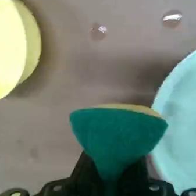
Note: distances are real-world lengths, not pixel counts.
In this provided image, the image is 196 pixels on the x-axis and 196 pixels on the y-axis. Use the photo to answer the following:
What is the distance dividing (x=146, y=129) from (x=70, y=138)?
15.7 cm

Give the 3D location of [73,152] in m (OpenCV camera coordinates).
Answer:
(-0.028, 0.063, 0.270)

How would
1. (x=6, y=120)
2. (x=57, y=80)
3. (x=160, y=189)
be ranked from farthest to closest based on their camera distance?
1. (x=6, y=120)
2. (x=57, y=80)
3. (x=160, y=189)

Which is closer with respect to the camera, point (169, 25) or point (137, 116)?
point (137, 116)

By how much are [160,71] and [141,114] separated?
0.104 m

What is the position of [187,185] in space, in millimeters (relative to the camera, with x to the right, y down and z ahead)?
(93, 91, 227)

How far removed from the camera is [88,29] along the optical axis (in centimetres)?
22.8

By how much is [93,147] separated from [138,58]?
4.84 inches

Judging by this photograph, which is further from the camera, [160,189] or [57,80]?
[57,80]

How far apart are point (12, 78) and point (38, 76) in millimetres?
28

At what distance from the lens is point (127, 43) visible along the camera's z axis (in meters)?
0.219

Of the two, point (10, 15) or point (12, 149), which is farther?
point (12, 149)

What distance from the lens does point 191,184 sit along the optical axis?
0.744 feet

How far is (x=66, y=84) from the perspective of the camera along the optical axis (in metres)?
0.251

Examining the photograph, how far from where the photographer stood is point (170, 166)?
226 millimetres

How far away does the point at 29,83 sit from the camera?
0.265 meters

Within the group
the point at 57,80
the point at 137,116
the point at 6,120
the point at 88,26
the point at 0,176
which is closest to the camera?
the point at 137,116

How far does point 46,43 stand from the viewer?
24.6 centimetres

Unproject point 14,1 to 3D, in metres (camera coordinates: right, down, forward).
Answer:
(-0.077, -0.090, 0.218)

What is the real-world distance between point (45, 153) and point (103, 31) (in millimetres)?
161

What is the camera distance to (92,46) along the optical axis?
0.757ft

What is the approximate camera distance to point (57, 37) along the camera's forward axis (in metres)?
0.240

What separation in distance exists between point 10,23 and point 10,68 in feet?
0.158
